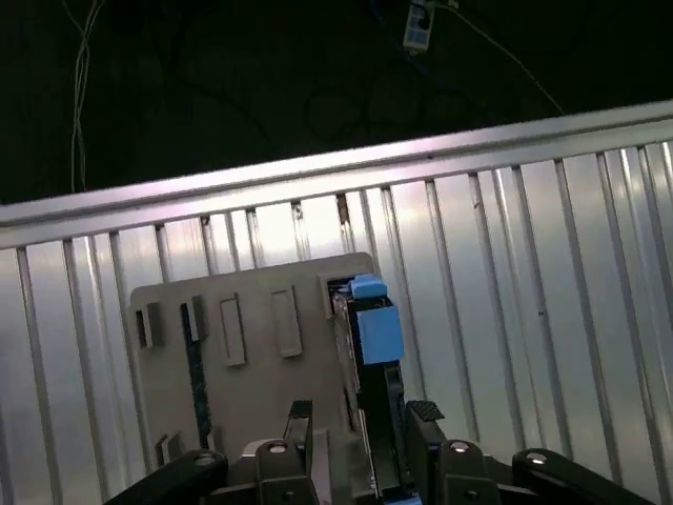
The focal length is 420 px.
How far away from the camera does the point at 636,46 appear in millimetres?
1273

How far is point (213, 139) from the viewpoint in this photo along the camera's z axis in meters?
1.21

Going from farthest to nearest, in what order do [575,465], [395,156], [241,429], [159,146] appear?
[159,146] → [395,156] → [241,429] → [575,465]

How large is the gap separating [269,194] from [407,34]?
1082 mm

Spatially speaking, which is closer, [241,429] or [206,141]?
[241,429]

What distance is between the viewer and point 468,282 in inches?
14.56

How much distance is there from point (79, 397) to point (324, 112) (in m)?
1.04

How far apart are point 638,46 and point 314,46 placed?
999 mm

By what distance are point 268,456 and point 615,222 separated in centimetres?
39.4

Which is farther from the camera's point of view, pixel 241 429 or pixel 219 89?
pixel 219 89

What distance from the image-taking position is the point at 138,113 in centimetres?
120.4

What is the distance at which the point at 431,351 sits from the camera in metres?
0.36

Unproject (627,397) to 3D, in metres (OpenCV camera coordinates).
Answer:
(0.262, 0.124, 0.369)

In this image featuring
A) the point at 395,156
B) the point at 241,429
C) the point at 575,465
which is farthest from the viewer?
the point at 395,156

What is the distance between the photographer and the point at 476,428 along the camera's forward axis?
0.36 m

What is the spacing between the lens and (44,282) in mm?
356

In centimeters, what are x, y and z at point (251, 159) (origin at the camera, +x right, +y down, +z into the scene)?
(-24.1, -28.8, 120.9)

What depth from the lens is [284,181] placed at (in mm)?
372

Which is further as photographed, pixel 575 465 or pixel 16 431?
pixel 16 431

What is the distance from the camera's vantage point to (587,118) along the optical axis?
0.38 meters

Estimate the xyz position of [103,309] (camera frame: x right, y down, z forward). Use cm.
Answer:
(-20.0, 4.4, 35.7)

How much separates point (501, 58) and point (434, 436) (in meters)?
1.38
